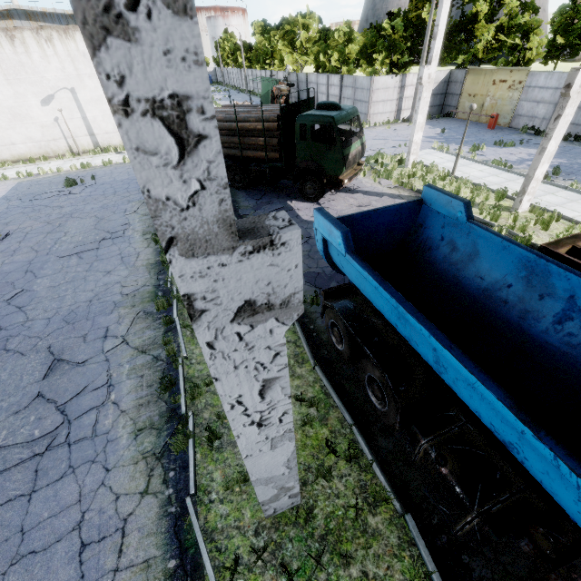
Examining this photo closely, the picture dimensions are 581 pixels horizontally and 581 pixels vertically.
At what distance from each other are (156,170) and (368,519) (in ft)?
18.1

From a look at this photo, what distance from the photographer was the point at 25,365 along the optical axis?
23.5 ft

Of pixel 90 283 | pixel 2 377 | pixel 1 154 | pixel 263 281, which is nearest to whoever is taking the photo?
pixel 263 281

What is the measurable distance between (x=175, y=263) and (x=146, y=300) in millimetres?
8356

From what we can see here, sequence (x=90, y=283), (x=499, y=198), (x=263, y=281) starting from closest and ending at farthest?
(x=263, y=281) → (x=90, y=283) → (x=499, y=198)

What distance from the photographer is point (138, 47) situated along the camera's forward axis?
1.03 metres

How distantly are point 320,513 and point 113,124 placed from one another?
30.3m

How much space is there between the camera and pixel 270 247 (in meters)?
1.70

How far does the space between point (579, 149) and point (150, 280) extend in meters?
26.2

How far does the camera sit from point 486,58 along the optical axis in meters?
29.7

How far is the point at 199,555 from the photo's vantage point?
14.1 ft

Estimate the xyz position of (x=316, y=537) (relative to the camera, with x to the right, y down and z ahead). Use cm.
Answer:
(39, 373, 438)

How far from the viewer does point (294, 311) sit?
209cm

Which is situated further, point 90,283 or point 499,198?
point 499,198

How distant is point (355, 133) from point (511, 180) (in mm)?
8586

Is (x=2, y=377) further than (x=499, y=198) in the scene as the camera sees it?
No

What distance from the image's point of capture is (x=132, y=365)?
7.07 meters

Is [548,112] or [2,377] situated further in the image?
[548,112]

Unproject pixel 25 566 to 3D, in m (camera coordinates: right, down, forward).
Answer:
(-3.92, 4.09, 4.30)

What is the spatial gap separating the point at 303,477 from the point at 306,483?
0.11 meters

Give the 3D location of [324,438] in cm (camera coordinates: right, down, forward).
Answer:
(65, 280, 551)

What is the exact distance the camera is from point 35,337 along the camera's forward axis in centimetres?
799

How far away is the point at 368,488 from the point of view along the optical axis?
484 centimetres
